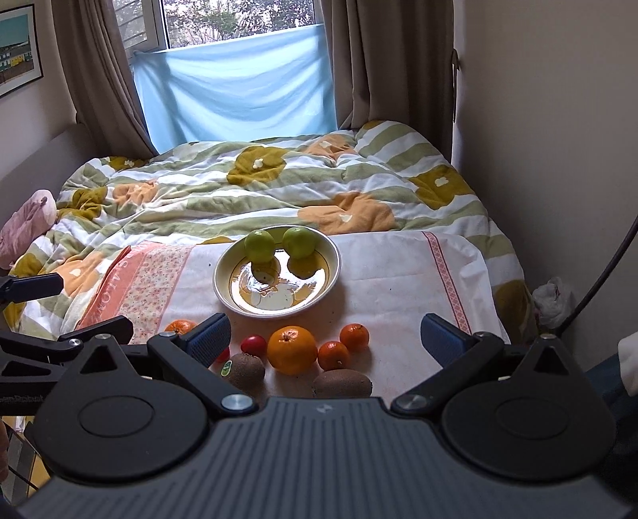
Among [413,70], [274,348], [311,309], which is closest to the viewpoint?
[274,348]

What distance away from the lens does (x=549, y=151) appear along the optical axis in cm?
69.3

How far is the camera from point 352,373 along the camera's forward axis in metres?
0.312

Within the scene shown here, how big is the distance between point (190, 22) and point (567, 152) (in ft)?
6.043

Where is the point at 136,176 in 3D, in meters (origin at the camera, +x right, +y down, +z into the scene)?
(-0.914, -0.340, 1.236)

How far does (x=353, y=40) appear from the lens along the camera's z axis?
106.3cm

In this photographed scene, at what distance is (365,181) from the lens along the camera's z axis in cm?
99.1

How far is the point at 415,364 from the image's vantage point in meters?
0.342

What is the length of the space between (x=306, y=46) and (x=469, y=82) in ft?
2.777

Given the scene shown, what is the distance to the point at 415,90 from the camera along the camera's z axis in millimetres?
1270

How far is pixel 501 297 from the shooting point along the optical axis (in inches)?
23.93

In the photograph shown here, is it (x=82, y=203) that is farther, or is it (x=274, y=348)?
(x=82, y=203)

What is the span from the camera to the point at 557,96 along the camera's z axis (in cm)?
58.4

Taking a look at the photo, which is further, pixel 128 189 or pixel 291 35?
pixel 291 35

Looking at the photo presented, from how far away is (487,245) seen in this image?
2.274ft

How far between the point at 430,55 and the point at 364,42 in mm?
360

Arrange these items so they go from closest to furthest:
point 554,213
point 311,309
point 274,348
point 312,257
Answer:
1. point 274,348
2. point 311,309
3. point 312,257
4. point 554,213

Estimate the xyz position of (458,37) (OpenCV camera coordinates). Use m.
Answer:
(0.656, -1.001, 1.060)

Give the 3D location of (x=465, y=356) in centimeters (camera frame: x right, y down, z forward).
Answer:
(4.2, 3.2, 7.5)

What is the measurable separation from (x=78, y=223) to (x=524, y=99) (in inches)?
69.18

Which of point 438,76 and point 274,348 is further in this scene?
point 438,76

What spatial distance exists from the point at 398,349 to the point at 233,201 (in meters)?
0.803

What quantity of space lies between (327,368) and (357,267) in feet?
0.635
